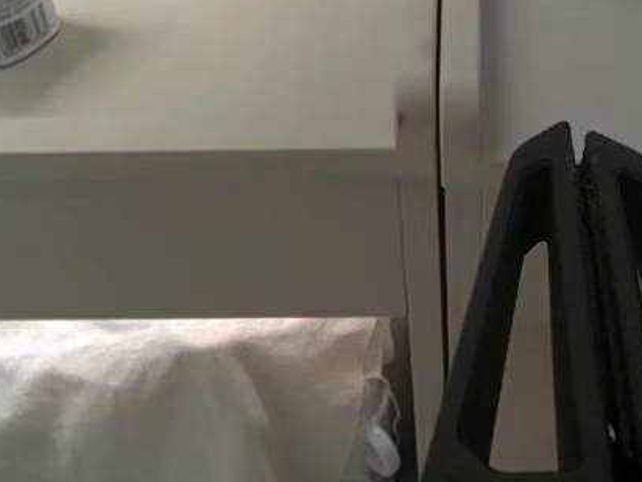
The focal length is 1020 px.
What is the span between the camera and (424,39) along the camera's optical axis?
1.236 ft

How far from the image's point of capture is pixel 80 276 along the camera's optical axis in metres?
0.44

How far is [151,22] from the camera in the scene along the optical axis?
45.1 centimetres

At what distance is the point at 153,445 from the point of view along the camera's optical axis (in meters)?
0.70

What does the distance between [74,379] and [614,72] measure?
0.45m

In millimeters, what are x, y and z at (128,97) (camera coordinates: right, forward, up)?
(-73, 412, 56)

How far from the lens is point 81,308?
1.496ft

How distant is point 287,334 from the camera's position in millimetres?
684

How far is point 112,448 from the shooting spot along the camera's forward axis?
0.71 meters

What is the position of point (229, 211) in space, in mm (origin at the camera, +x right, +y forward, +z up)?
(-34, 406, 12)

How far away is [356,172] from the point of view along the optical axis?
385 mm

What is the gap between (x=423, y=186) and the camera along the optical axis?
39.1 cm

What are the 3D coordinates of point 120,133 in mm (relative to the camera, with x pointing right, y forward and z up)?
(-73, 396, 40)
